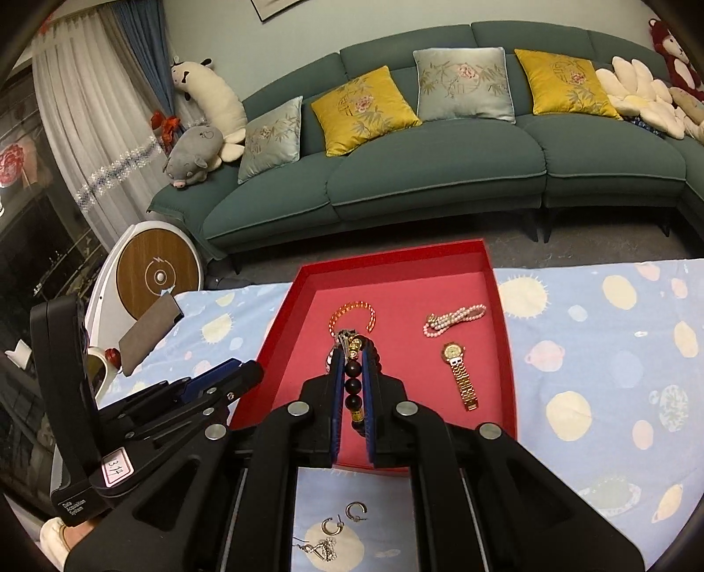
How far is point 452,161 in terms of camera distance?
2.239 feet

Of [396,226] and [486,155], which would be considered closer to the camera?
[486,155]

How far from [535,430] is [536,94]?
1.188 metres

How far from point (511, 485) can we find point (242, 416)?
0.248m

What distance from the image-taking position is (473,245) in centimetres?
28.5

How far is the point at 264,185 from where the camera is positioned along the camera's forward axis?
1053 mm

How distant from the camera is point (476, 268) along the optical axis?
12.03 inches

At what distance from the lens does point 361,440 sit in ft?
0.700

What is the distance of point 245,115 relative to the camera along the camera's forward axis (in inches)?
55.81

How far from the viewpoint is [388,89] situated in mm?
956

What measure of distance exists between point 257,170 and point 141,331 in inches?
39.97

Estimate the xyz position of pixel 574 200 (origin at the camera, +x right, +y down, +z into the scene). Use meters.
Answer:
(0.702, -0.267, 0.608)

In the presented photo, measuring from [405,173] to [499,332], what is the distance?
64.3 cm

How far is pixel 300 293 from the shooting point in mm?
354

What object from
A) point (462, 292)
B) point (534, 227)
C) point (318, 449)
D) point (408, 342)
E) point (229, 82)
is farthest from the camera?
point (229, 82)

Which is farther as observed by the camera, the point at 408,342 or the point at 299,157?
the point at 299,157

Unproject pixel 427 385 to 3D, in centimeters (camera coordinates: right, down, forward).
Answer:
(7.0, 9.3, 23.3)

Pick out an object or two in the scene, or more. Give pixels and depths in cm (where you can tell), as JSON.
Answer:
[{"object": "gold watch", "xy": [460, 374], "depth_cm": 22.2}, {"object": "pink pearl bracelet", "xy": [453, 319]}, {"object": "red tray", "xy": [411, 367], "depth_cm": 25.4}, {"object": "black bead bracelet", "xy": [353, 385]}, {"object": "light blue patterned cloth", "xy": [616, 374]}, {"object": "orange bead bracelet", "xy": [352, 310]}]
